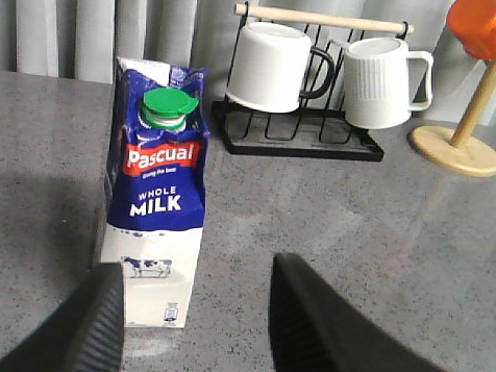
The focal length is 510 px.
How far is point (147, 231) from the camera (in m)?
0.34
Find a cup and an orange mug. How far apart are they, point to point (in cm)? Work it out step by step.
Cup: pixel (272, 51), depth ≈ 58.5 cm
Orange mug: pixel (480, 20), depth ≈ 63.7 cm
Gap in the image plane ≈ 26.8 cm
Depth gap = 63.7 - 58.5 = 5.2 cm
Total distance = √(gap in the image plane² + depth gap²) = √(26.8² + 5.2²) = 27.3 cm
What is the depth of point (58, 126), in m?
0.65
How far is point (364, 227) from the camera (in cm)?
57.9
